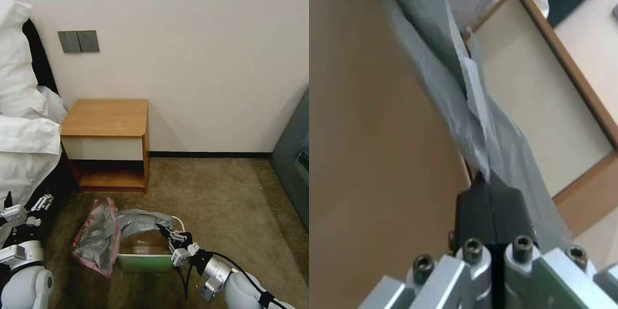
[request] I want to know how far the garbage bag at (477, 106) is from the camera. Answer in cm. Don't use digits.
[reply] thirteen centimetres
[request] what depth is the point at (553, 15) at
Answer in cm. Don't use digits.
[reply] eighty-seven centimetres
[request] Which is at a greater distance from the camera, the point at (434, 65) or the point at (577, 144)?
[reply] the point at (577, 144)
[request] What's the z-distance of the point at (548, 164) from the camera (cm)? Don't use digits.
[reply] forty-seven centimetres
